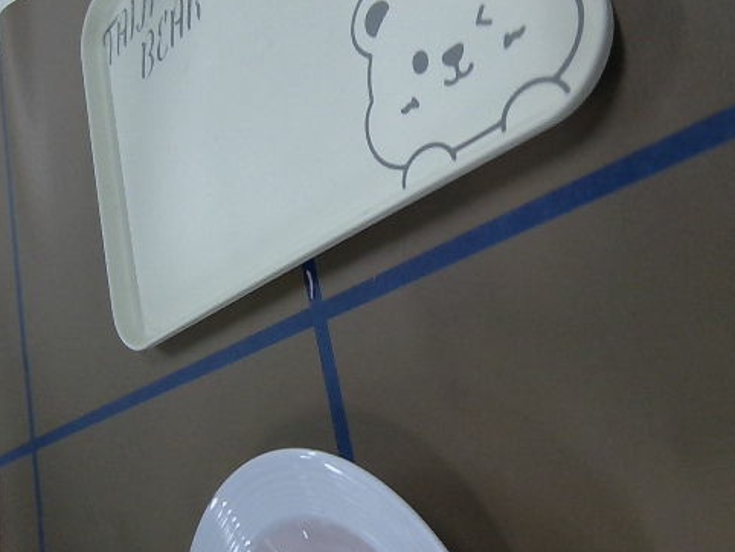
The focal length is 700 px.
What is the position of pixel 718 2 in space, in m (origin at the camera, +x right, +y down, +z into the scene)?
(0.110, -0.086, 0.214)

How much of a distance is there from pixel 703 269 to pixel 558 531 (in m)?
0.107

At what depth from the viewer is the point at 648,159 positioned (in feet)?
0.750

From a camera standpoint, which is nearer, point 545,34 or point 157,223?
point 545,34

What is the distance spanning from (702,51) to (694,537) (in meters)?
0.154

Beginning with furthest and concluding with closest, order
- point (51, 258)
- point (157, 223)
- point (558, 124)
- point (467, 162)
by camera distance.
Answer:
point (51, 258)
point (157, 223)
point (467, 162)
point (558, 124)

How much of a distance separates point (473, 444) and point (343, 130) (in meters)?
0.157

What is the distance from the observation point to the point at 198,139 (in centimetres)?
43.3

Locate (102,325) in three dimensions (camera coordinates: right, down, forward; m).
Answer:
(-0.192, 0.036, 0.529)

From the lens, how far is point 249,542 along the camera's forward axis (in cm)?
33.5

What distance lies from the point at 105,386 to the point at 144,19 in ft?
0.853

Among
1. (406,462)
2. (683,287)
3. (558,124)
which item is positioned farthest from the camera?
(406,462)

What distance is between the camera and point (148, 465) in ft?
1.557

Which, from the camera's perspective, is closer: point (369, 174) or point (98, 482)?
point (369, 174)

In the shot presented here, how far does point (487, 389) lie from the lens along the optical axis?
276 millimetres

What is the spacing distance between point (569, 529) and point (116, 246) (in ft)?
1.194

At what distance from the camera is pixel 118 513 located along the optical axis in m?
0.505

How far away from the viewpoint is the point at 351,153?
332 mm

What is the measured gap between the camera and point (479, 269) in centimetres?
27.9

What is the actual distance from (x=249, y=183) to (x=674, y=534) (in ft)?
0.890

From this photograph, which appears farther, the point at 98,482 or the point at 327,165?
the point at 98,482

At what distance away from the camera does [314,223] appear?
0.349 metres

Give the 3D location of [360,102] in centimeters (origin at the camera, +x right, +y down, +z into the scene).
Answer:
(-0.3, -8.1, 33.0)
